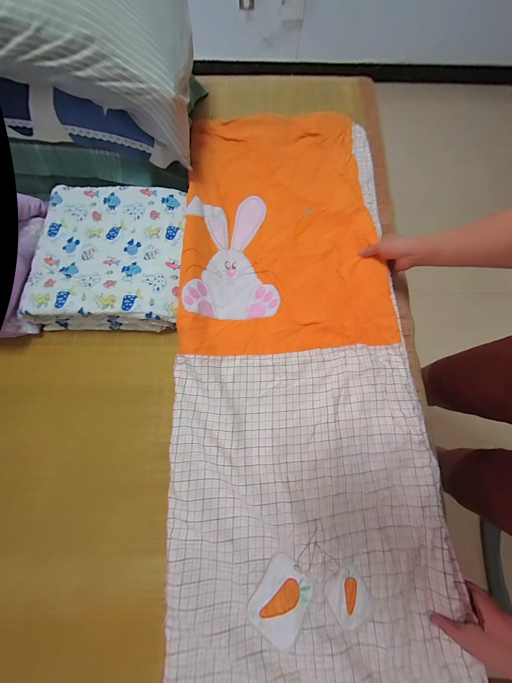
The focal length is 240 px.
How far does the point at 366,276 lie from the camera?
546 mm

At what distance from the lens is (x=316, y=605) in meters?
0.400

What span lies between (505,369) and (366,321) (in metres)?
0.280

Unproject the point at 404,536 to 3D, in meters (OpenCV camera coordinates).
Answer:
(0.265, 0.347, 0.423)

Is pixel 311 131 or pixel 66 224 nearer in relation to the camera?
pixel 66 224

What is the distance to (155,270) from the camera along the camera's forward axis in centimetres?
51.4

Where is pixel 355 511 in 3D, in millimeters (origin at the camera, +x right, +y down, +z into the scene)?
(185, 315, 440)

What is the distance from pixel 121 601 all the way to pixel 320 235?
0.835 metres

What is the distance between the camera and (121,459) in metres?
0.484

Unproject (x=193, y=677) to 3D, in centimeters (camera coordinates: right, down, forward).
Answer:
(-9.8, 52.6, 37.2)

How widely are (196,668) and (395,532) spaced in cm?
38.9

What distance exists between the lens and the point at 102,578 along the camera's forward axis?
0.414m

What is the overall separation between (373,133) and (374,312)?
0.630 meters

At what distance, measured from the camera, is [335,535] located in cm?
42.3

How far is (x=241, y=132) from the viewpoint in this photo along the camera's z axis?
26.47 inches

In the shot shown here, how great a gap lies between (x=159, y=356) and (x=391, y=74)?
2425 mm

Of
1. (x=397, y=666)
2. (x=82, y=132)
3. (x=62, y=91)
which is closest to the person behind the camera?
(x=397, y=666)

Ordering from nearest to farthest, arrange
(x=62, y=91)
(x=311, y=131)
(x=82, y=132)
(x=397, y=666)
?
(x=397, y=666) → (x=62, y=91) → (x=82, y=132) → (x=311, y=131)

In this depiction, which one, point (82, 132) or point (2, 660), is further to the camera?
point (82, 132)

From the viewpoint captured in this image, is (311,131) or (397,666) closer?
(397,666)

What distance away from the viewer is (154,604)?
1.369 feet

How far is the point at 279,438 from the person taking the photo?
1.559ft

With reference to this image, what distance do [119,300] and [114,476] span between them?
0.352 meters
